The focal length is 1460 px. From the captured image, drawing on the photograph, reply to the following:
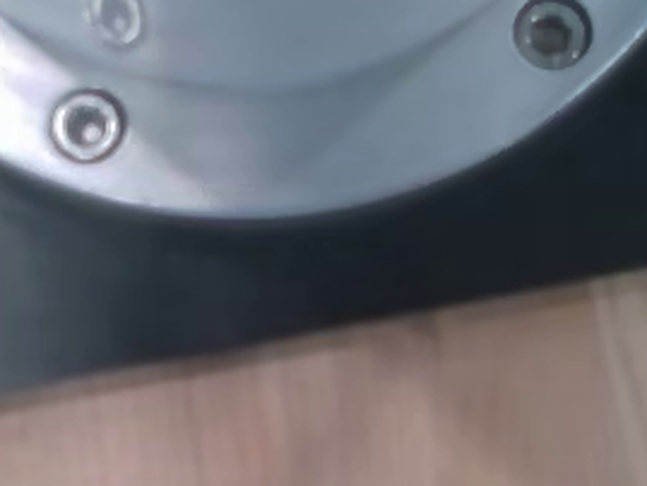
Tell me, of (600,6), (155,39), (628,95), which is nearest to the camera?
(155,39)

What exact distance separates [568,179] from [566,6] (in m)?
0.03

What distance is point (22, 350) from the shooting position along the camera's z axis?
17.5 centimetres

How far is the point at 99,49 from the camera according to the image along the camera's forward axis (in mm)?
136

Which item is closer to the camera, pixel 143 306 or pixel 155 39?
pixel 155 39

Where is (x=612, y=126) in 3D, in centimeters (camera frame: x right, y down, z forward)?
(3.2, -1.3, 16.6)

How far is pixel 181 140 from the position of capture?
16.0 centimetres

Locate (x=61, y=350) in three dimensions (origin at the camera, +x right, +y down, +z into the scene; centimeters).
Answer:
(-3.1, 1.3, 17.5)

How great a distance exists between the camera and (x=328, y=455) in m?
0.18

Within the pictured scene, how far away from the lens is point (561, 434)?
0.18m

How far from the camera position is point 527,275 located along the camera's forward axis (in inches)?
6.92

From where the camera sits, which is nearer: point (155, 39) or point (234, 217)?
point (155, 39)

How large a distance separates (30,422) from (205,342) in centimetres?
2.4

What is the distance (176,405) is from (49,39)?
0.169 ft

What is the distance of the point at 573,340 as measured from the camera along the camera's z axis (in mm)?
178

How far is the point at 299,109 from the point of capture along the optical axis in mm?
146

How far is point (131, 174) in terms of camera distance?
0.536 ft

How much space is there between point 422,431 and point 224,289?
29mm

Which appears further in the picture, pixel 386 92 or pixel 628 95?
pixel 628 95

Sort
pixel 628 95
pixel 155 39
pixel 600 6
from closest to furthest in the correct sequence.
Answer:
pixel 155 39 < pixel 600 6 < pixel 628 95

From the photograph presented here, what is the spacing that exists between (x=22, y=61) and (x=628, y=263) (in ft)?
0.24

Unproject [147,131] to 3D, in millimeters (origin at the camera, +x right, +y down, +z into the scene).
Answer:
(-19, -12, 160)
